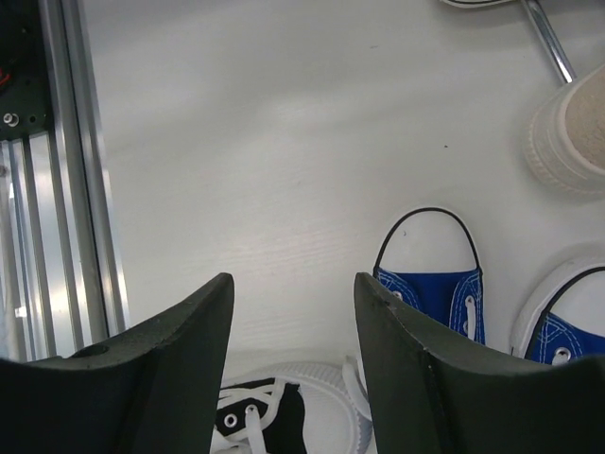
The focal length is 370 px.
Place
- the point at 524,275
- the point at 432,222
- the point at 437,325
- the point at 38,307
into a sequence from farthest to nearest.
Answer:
the point at 38,307 > the point at 524,275 > the point at 432,222 > the point at 437,325

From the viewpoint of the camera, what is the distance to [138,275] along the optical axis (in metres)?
0.347

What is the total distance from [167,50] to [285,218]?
20.6cm

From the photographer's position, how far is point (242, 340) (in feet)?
1.071

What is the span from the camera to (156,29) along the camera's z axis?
1.197 feet

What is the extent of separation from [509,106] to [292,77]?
0.189 metres

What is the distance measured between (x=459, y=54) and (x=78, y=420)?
36.2 cm

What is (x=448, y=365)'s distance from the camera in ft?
0.204

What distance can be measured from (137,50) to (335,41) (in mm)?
197

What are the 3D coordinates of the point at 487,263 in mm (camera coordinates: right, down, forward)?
(151, 27, 301)

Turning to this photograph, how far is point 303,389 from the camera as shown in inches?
10.98

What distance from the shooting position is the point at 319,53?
1.105ft

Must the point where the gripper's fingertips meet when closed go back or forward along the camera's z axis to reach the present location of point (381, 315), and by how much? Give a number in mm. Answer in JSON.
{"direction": "back", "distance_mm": 46}

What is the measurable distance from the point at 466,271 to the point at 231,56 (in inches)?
11.12

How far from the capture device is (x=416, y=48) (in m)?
0.324

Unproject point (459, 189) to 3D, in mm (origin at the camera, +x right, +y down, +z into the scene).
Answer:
(132, -34, 309)

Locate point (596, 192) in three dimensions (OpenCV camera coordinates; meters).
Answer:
(0.206, -0.026, 0.256)

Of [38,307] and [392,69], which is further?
[38,307]

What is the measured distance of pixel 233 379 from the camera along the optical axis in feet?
0.992

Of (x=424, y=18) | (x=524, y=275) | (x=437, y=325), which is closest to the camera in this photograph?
(x=437, y=325)

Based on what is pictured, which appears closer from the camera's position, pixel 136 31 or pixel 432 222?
pixel 432 222

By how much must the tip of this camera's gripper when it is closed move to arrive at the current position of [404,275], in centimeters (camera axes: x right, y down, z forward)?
(7.8, 1.3, 12.3)

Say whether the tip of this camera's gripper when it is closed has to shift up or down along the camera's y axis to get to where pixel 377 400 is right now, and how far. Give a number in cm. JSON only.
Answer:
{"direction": "down", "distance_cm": 3.0}

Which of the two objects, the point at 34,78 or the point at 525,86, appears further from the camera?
the point at 34,78

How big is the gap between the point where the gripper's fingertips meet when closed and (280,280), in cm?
17.9

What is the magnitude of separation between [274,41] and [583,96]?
251mm

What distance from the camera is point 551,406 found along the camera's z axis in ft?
0.130
